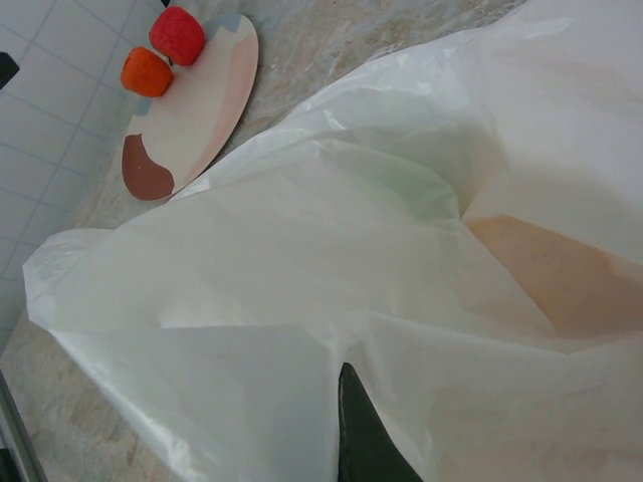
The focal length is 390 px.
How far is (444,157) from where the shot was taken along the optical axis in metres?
0.25

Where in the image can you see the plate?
[191,110]

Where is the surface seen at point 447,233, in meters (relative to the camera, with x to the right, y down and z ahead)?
(0.074, -0.005, 0.238)

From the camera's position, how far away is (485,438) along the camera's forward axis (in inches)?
7.58

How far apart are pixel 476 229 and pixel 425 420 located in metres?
0.11

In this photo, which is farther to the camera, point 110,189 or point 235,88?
point 110,189

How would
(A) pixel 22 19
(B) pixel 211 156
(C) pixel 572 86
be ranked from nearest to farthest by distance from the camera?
(C) pixel 572 86, (B) pixel 211 156, (A) pixel 22 19

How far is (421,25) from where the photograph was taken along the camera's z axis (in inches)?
11.96

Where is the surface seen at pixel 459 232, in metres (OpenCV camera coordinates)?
(0.081, -0.005, 0.236)

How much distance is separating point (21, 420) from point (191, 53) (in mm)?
508

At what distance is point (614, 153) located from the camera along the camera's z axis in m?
0.18

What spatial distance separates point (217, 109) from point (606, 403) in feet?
1.38

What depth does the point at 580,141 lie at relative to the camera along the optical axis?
197 millimetres

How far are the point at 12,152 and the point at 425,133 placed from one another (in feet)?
2.09

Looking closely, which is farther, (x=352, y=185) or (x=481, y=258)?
(x=352, y=185)

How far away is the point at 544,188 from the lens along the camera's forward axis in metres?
0.21

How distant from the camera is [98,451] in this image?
1.235 feet

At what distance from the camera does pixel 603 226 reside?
0.19m
